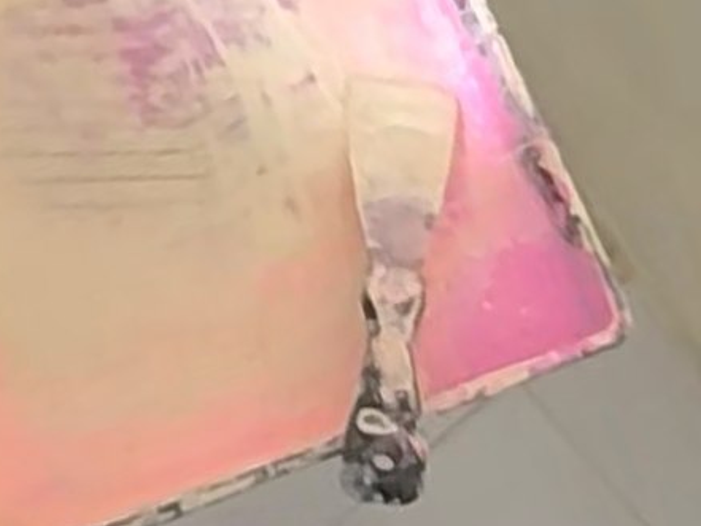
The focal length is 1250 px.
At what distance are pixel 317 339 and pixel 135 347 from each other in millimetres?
72

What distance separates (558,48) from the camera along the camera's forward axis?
3.746 ft

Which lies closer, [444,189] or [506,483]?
[444,189]

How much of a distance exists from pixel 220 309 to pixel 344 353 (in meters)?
0.054

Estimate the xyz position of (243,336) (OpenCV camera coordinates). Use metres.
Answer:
(-0.043, 0.029, 0.514)

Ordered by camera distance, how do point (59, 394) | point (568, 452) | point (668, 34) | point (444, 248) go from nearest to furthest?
point (59, 394) → point (444, 248) → point (668, 34) → point (568, 452)

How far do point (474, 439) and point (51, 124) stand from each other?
0.901 meters

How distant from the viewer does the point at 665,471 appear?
132.9cm

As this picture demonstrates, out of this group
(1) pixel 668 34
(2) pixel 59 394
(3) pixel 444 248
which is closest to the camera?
(2) pixel 59 394

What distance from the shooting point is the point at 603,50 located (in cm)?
111.5

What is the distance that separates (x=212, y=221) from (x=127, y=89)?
0.231ft

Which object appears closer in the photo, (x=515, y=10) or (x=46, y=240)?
(x=46, y=240)

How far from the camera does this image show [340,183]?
549 millimetres

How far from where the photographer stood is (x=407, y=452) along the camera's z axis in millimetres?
453

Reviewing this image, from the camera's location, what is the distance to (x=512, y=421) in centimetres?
135.4

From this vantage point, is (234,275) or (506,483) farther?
(506,483)

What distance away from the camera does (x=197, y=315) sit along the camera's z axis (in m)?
0.515

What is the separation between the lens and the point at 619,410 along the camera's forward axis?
133.4cm

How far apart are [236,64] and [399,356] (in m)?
0.166

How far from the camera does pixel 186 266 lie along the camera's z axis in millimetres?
524

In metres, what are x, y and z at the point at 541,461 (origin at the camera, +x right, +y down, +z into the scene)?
(0.207, 0.215, 1.348)

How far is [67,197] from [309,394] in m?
0.128

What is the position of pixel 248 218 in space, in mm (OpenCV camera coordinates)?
(-43, -19, 538)
